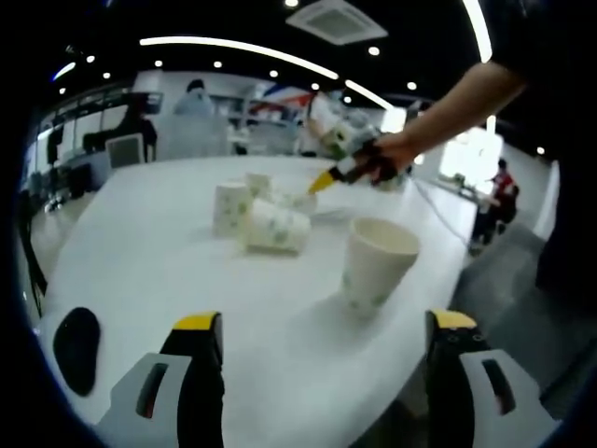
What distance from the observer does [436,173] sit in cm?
426.9

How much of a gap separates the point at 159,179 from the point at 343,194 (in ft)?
2.11

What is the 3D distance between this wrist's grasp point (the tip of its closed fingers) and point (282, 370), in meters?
0.07

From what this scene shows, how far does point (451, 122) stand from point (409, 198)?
0.57m

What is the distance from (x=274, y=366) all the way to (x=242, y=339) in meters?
0.04

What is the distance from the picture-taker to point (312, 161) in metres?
1.34

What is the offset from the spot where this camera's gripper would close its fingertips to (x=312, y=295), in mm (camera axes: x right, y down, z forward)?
(-5, 26, 99)

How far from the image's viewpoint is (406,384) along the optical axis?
12.9 centimetres

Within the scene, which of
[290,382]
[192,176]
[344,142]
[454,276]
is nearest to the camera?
[290,382]

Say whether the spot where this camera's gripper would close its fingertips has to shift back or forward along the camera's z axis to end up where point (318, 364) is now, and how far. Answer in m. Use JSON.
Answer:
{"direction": "forward", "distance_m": 0.020}

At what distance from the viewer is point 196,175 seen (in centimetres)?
58.3

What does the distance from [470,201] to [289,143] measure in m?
2.86

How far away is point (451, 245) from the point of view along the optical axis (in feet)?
1.45

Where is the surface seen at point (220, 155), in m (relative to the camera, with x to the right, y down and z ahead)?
(-0.592, -0.444, 1.027)

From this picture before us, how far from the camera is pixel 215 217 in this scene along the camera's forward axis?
0.28 meters

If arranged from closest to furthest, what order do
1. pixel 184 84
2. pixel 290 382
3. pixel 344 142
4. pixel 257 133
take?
pixel 290 382, pixel 344 142, pixel 257 133, pixel 184 84

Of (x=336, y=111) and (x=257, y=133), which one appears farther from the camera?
(x=257, y=133)

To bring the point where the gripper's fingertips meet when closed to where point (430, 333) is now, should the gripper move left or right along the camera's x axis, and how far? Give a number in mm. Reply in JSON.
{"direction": "right", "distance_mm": 65}

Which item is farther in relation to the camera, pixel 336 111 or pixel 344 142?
pixel 336 111

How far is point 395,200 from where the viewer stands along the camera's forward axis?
0.74 metres

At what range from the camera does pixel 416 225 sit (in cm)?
51.9

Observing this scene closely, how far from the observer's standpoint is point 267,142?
255.7 centimetres

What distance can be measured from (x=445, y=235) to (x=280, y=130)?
107.59 inches

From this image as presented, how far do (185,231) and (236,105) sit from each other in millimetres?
5127

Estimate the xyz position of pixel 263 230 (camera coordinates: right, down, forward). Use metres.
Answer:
(-0.074, 0.001, 0.257)

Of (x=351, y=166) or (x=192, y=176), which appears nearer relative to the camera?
(x=351, y=166)

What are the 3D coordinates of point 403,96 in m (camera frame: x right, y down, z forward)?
(2.184, -3.449, 3.980)
